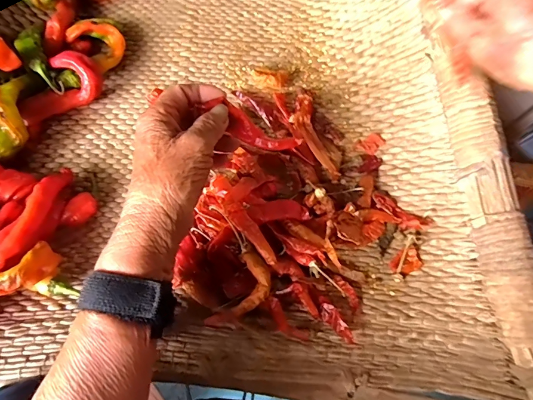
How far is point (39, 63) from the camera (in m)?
0.393
